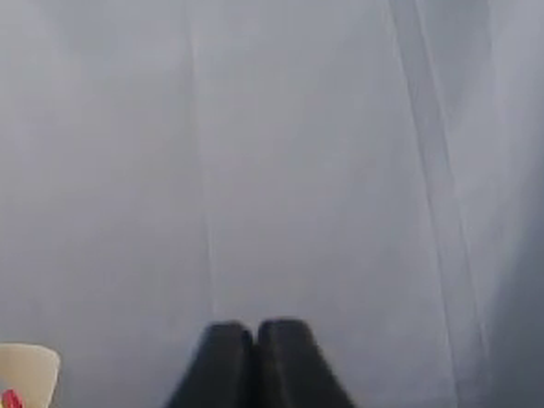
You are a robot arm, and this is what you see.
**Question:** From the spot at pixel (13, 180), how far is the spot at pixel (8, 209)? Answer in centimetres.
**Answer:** 2.8

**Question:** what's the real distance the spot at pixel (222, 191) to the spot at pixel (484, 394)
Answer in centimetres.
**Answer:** 31.4

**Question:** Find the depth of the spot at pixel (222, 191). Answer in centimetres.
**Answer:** 83.3

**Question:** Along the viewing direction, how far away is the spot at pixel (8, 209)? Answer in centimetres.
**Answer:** 83.5

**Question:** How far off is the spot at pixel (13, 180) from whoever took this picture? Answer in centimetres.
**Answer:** 82.9

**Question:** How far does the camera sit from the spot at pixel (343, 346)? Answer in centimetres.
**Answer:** 86.5

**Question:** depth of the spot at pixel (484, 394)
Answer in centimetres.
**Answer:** 87.8

